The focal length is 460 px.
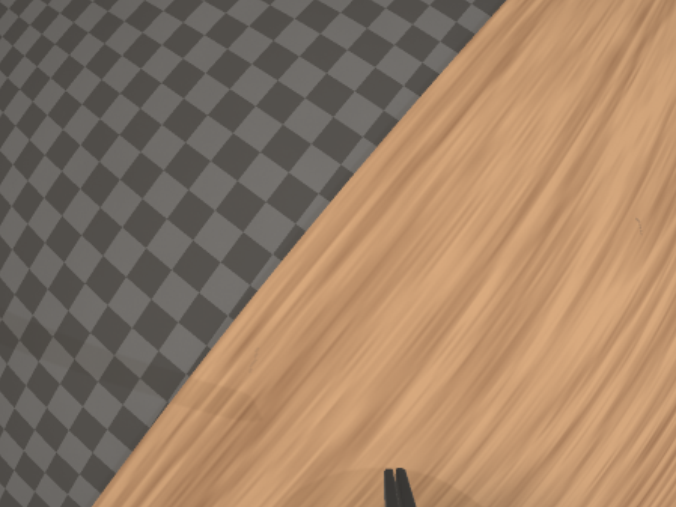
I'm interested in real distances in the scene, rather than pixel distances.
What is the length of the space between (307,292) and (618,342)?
0.323 feet

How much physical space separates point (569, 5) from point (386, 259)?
0.392ft

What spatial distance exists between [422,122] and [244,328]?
80 mm

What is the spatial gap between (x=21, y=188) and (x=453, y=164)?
0.14m

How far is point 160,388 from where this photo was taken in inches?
4.90

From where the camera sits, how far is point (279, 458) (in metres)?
0.12

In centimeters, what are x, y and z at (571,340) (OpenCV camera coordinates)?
(7.1, 2.7, 12.4)

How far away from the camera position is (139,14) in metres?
0.14

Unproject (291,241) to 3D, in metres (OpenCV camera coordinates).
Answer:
(-0.013, -0.003, 0.129)

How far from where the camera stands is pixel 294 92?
0.13 metres

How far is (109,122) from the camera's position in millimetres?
134

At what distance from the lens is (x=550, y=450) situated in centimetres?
12.0

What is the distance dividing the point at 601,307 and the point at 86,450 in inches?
6.69

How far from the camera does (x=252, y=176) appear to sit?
13.1 centimetres

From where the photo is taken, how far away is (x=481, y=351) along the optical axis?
0.407 ft

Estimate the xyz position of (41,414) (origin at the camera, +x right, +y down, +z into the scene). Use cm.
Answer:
(-9.9, 5.4, 12.3)

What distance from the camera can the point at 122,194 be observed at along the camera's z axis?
13.1 cm
